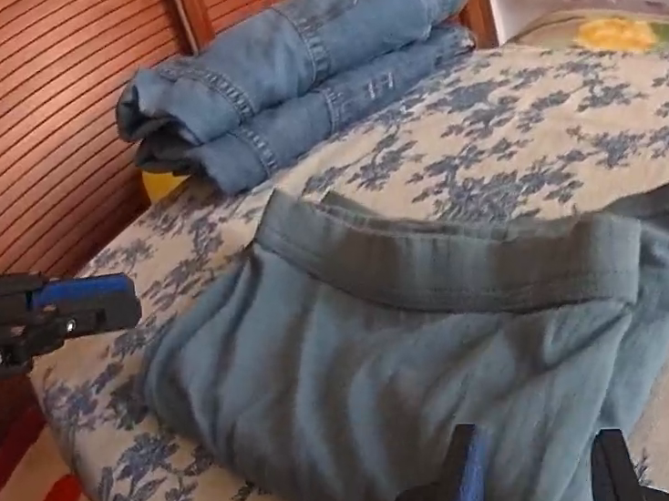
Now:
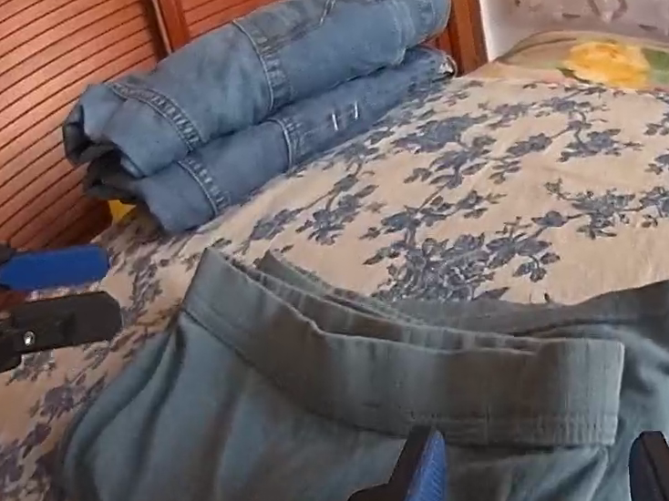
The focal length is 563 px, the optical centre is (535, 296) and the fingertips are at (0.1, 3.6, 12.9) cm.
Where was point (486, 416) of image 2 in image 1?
[531, 284]
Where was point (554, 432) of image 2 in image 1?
[587, 288]
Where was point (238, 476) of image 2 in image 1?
[319, 360]
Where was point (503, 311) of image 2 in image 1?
[538, 221]
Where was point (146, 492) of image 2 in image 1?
[233, 383]
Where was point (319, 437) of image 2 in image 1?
[388, 325]
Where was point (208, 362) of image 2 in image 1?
[282, 280]
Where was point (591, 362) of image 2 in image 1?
[615, 235]
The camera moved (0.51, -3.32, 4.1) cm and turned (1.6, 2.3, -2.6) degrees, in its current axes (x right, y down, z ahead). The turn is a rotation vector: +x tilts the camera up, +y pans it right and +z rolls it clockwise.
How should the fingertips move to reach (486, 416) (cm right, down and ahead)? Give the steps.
In image 1: (531, 284)
Lens distortion: small
Without the rotation = (531, 284) rotated by (-1.6, -2.3, 2.6) degrees = (509, 299)
Disparity in y = 299 - 416 = -117 px
Pixels from centre = 299 - 296 = 3 px
Depth = (focal length · move down - pixels from centre · move ahead) / disparity = (563 · (-3.32) - 3 · 4.1) / (-117) = (-1869.16 - 12.3) / (-117) = -1881.46 / (-117) = 16.1 cm
Right of the camera = (x - centre x) · depth / focal length = (486 - 535) · 16.1 / 563 = -1.4 cm
Down from the camera = (y - centre y) · depth / focal length = (416 - 296) · 16.1 / 563 = 3.4 cm
Offset = (right, down, depth) - fingertips = (-1.4, 3.4, 16.1) - (0.1, 3.6, 12.9) = (-1.5, -0.2, 3.2) cm
If I closed now, would that point be between the fingertips? no
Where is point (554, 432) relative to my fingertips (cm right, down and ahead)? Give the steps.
In image 1: (587, 288)
Lens distortion: small
Without the rotation = (587, 288) rotated by (-1.6, -2.3, 2.6) degrees = (564, 306)
Disparity in y = 306 - 432 = -126 px
Pixels from centre = 306 - 296 = 10 px
Depth = (focal length · move down - pixels from centre · move ahead) / disparity = (563 · (-3.32) - 10 · 4.1) / (-126) = (-1869.16 - 41) / (-126) = -1910.16 / (-126) = 15.2 cm
Right of the camera = (x - centre x) · depth / focal length = (554 - 535) · 15.2 / 563 = 0.5 cm
Down from the camera = (y - centre y) · depth / focal length = (432 - 296) · 15.2 / 563 = 3.7 cm
Offset = (right, down, depth) - fingertips = (0.5, 3.7, 15.2) - (0.1, 3.6, 12.9) = (0.4, 0.1, 2.3) cm
If I closed now, would that point be between the fingertips? no
